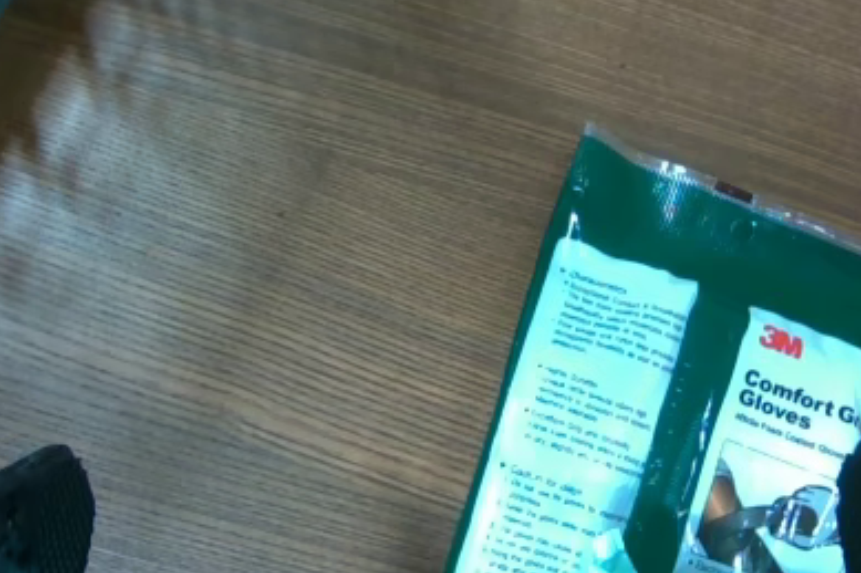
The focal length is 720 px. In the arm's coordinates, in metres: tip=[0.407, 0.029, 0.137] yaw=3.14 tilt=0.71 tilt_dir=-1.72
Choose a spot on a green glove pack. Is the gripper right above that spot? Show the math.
Green glove pack: at (702, 372)
Going straight down, the gripper lands at: (406, 439)
Error right in the picture ≈ 0.097 m
Error up in the picture ≈ 0.022 m
Picture right, in the arm's axes = (cos(yaw), sin(yaw)) = (cos(3.14), sin(3.14)) = (-1.000, 0.002)
Picture up, in the arm's axes = (-sin(yaw), cos(yaw)) = (-0.002, -1.000)
Move = error right · picture right + error up · picture up = 0.097 · (-1.000, 0.002) + 0.022 · (-0.002, -1.000) = (-0.097, -0.022) m
Target = tip + move = (0.407, 0.029) + (-0.097, -0.022) = (0.310, 0.007) m
Distance to move = √((-0.097)² + (-0.022)²) = 0.099 m
Lined up (within 0.02 m)? 0.099 ≥ 0.02, so no
